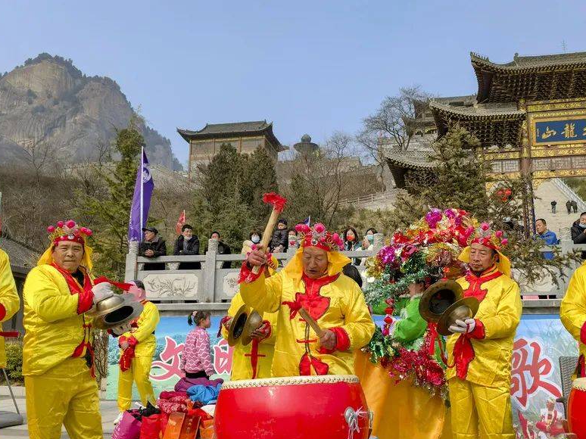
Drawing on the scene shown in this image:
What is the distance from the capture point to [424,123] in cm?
4028

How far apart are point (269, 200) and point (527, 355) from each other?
3883 millimetres

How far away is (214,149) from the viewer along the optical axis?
4960 centimetres

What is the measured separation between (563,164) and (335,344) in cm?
1994

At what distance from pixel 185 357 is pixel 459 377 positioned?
3660mm

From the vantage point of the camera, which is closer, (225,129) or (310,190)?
(310,190)

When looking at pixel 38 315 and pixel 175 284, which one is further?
pixel 175 284

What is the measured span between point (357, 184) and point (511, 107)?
67.4 ft

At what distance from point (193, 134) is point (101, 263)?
35.1 m

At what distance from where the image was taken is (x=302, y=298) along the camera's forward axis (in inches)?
140

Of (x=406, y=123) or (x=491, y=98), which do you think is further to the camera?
(x=406, y=123)

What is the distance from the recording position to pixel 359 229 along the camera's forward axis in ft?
95.8

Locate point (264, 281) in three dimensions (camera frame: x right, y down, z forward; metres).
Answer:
(-0.18, 0.39, 3.45)

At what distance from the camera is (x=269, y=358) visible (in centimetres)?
446

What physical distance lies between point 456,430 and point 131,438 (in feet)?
12.5

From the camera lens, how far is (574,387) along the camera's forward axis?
287cm

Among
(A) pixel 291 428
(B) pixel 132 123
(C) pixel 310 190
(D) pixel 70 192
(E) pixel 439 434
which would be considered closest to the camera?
(A) pixel 291 428

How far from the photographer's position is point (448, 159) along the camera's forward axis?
9.39 metres

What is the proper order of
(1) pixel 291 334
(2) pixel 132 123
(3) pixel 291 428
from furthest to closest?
(2) pixel 132 123, (1) pixel 291 334, (3) pixel 291 428

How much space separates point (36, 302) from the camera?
12.2 feet

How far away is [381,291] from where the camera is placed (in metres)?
5.21

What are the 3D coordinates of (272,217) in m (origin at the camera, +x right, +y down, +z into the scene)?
(-0.12, -0.01, 3.32)

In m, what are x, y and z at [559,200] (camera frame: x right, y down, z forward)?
(14.10, -0.98, 28.67)
